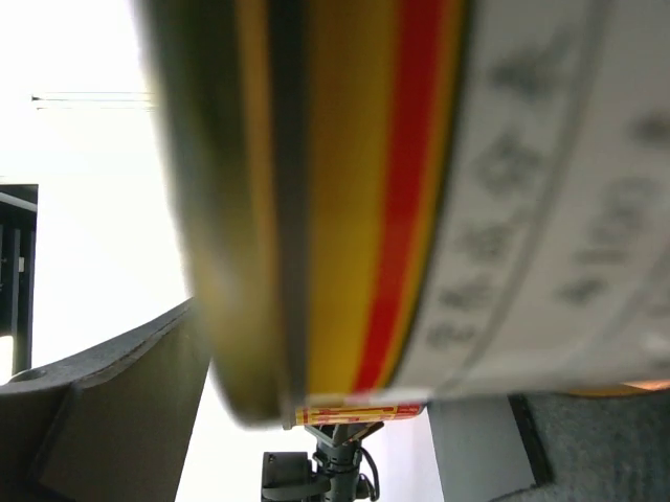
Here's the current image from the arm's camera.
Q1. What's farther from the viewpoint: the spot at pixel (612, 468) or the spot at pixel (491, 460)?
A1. The spot at pixel (491, 460)

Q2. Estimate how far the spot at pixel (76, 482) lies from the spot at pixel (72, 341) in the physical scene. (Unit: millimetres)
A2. 895mm

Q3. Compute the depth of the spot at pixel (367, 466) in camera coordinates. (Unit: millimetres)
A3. 572mm

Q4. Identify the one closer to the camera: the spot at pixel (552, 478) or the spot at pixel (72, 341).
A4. The spot at pixel (552, 478)

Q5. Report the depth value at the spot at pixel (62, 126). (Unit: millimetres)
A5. 851mm

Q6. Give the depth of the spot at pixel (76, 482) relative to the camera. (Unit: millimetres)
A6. 71mm

